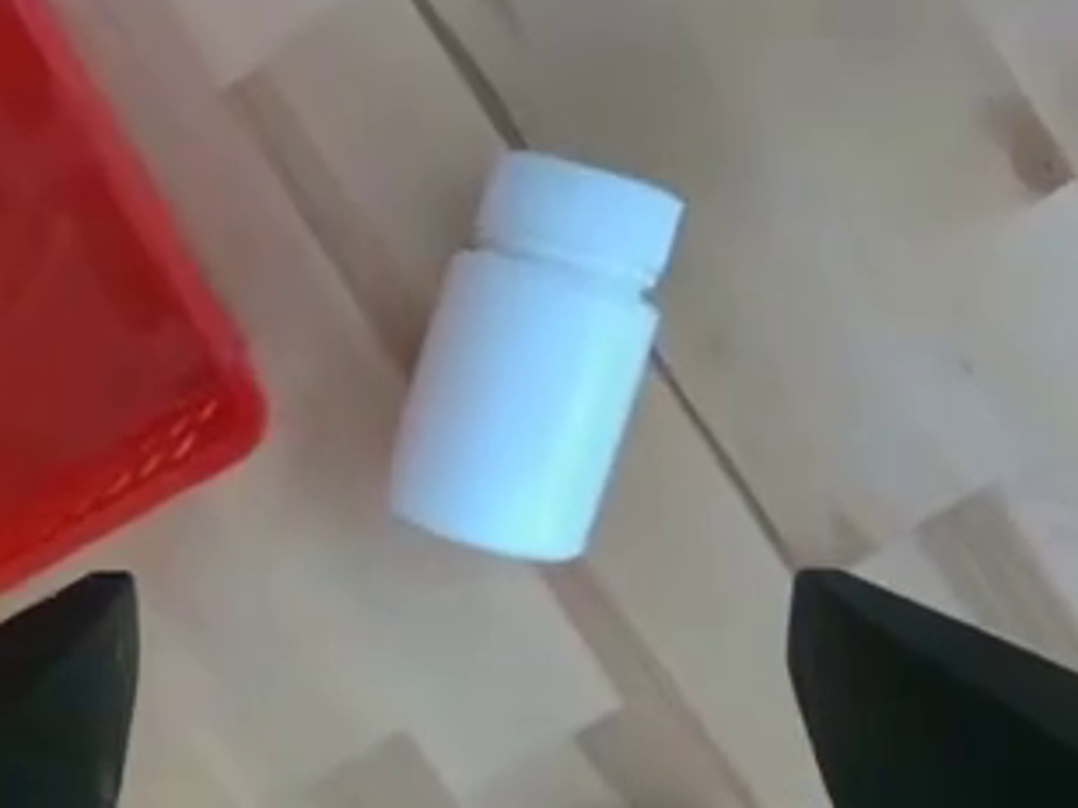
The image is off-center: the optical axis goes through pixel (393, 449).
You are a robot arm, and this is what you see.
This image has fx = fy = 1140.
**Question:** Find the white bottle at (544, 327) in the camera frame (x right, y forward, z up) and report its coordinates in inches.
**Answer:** 1.1, 7.8, 0.8

